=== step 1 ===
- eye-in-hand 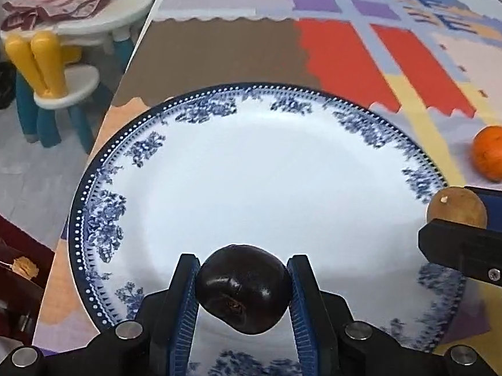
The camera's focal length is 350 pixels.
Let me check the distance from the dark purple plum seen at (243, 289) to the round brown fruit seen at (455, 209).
~3.6 in
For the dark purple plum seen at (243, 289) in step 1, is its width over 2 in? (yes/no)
No
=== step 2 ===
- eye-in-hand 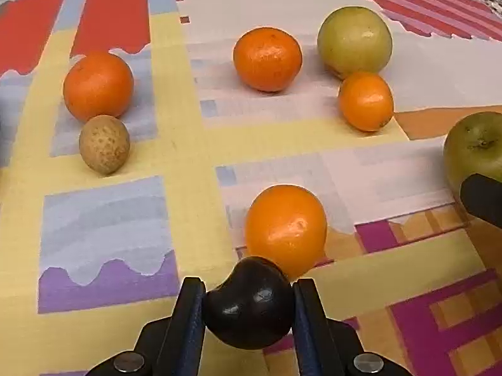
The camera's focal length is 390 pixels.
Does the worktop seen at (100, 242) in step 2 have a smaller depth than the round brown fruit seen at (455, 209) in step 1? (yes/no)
No
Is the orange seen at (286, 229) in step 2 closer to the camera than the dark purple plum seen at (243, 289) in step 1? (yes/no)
No
